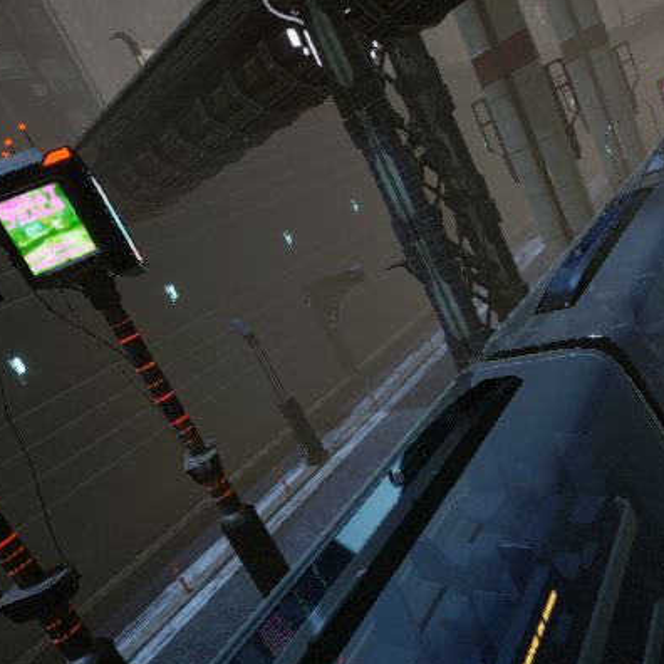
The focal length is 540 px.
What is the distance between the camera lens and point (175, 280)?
22003 millimetres

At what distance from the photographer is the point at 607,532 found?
6960 millimetres

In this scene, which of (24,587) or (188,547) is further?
(188,547)

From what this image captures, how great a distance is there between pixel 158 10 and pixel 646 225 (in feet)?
241

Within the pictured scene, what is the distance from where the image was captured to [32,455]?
703 inches

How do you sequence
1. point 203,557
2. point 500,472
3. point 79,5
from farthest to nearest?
point 79,5
point 203,557
point 500,472

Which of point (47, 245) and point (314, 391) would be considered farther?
point (314, 391)

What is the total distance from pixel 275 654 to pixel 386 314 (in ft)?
87.8

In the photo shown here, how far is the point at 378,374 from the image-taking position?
24.6 m

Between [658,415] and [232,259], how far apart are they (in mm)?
19929

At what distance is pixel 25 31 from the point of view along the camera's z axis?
31201 mm

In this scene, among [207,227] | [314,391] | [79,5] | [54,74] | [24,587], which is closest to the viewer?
[24,587]

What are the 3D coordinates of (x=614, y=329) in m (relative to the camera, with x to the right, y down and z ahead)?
(4.15, -0.04, 7.37)

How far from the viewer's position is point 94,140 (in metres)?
16.3

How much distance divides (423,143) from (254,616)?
11.4m

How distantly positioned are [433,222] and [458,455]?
7.30 m

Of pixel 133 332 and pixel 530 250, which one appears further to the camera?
pixel 530 250

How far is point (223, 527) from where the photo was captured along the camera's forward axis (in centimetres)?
853

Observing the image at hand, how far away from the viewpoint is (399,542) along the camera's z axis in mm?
4115

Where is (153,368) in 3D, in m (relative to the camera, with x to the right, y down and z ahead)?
(-2.48, 0.49, 8.11)

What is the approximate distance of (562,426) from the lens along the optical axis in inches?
261

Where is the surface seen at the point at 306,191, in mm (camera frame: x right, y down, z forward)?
(-1152, -7084, 27100)

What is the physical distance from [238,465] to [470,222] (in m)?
14.3
